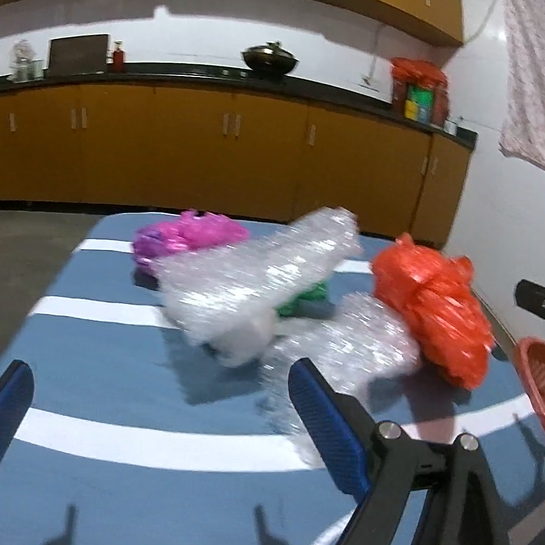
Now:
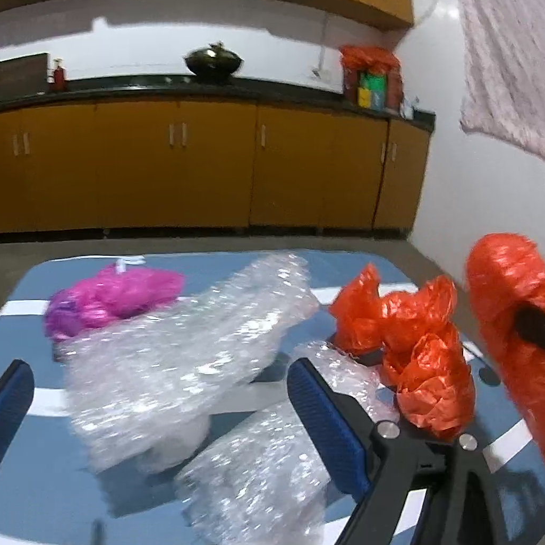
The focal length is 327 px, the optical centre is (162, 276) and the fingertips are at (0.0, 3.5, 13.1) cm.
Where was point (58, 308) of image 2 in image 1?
[148, 236]
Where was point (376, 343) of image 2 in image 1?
[407, 299]
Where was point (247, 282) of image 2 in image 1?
[306, 227]
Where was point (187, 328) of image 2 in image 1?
[260, 254]
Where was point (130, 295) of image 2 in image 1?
[207, 234]
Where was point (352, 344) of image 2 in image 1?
[387, 297]
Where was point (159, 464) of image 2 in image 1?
[233, 359]
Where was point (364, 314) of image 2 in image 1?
[398, 271]
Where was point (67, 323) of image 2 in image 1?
[155, 248]
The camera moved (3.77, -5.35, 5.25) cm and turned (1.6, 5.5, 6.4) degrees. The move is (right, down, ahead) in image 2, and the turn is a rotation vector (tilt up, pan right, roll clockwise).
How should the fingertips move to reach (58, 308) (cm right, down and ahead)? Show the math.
Match in image 1: (148, 236)
Lens distortion: small
With the camera's turn undone = (148, 236) rotated by (-1.6, -5.5, -6.4) degrees = (113, 248)
Parallax in y = 248 − 308 = -60 px
Pixels from centre = 248 − 276 = -28 px
Depth = (focal length × move down − pixels from centre × move ahead) / parallax = (327 × (-5.35) − (-28) × 5.25) / (-60) = (-1749.45 − (-147)) / (-60) = -1602.45 / (-60) = 26.7 cm
Right of the camera ≈ -8.9 cm
Down from the camera ≈ 2.7 cm
From the fingertips = (right, down, depth) − fingertips = (-8.9, 2.7, 26.7) − (0.0, 3.5, 13.1) = (-8.9, -0.8, 13.6) cm
If I closed now, would that point be between the fingertips? no
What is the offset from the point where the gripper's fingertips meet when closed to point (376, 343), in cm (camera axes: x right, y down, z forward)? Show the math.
Match in image 1: (407, 299)
Lens distortion: too large to triangulate
Estimated depth ≈ 23.8 cm
Right of the camera ≈ 18.8 cm
Down from the camera ≈ 5.9 cm
From the fingertips = (right, down, depth) − fingertips = (18.8, 5.9, 23.8) − (0.0, 3.5, 13.1) = (18.8, 2.4, 10.7) cm
If I closed now, would that point be between the fingertips? no
